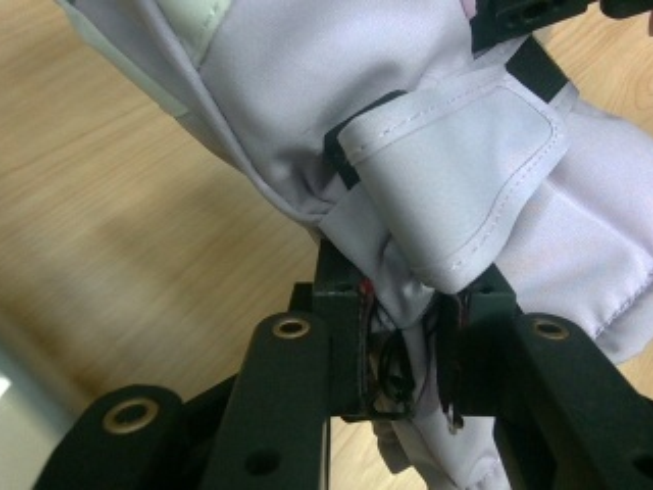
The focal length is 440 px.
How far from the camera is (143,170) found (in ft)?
0.773

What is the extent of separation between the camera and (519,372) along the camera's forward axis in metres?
0.064

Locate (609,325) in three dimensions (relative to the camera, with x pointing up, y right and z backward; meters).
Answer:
(-0.017, 0.061, -0.091)

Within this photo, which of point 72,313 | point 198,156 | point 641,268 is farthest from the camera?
point 198,156

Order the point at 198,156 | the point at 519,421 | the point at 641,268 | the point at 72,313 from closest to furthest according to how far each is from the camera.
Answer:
the point at 519,421 < the point at 641,268 < the point at 72,313 < the point at 198,156

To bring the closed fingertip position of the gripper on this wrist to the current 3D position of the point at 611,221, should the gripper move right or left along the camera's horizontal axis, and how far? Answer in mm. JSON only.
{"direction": "right", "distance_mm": 47}

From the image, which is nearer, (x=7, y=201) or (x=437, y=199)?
(x=437, y=199)

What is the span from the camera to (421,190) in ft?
0.232

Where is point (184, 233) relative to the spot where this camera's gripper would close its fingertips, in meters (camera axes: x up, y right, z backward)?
(0.013, -0.087, -0.114)

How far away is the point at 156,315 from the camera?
21.1 cm

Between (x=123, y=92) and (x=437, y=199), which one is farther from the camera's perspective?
(x=123, y=92)

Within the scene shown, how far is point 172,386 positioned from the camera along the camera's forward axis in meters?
0.201

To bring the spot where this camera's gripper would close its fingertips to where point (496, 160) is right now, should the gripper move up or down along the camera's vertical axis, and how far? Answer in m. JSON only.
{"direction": "up", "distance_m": 0.022}

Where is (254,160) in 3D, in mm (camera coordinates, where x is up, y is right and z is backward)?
(16, -13, -84)

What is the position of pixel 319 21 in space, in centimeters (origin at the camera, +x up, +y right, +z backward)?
(3.6, -0.1, -7.1)

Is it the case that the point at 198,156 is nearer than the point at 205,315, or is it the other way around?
the point at 205,315

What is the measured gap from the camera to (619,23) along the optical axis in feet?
1.116

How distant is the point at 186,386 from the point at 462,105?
176 millimetres

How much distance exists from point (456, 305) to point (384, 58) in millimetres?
44

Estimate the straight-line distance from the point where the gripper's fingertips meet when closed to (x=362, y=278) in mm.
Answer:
32

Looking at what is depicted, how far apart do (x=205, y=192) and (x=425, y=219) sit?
0.606ft

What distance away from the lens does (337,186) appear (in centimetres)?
8.7

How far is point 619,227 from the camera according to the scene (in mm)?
94

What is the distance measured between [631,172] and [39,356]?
0.226 meters

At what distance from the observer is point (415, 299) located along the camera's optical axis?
8.4 centimetres

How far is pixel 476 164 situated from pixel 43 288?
206mm

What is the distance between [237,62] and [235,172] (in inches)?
6.91
